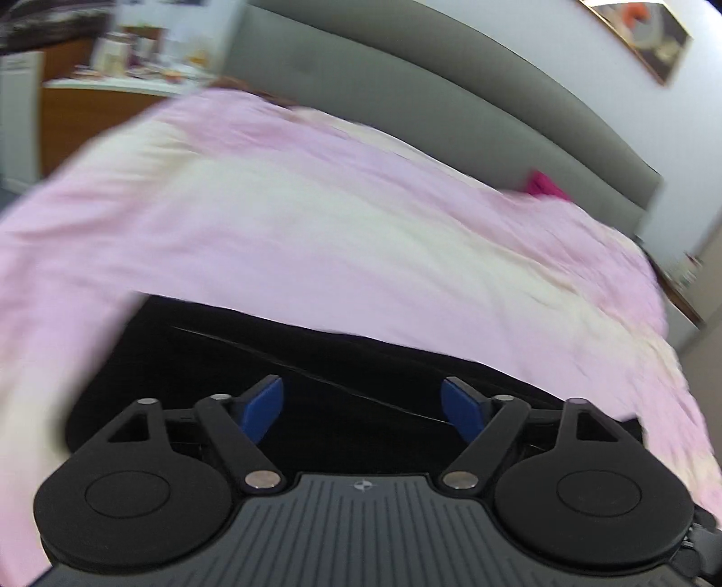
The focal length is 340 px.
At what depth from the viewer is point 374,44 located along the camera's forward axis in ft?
2.75

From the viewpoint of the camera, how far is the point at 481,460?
0.216ft

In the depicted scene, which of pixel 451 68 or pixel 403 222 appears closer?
pixel 403 222

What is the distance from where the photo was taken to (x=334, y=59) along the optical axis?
85.2 cm

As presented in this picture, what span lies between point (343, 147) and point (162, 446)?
0.72 m

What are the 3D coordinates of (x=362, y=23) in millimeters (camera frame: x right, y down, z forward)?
(3, -888, 799)

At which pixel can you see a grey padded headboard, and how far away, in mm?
(451, 104), 926 mm

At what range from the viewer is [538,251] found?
676mm

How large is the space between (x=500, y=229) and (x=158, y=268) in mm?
636

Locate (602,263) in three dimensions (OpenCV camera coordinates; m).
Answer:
(0.709, -0.113, 0.801)

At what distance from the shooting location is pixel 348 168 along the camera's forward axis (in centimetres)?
63.0

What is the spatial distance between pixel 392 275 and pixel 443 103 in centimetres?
78.6

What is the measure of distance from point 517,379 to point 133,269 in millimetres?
494

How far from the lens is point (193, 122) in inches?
20.21

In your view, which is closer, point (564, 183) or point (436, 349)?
point (436, 349)

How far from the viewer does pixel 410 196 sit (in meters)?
0.63

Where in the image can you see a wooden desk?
(94,115)

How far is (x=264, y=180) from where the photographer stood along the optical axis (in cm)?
51.0

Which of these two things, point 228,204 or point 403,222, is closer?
point 228,204
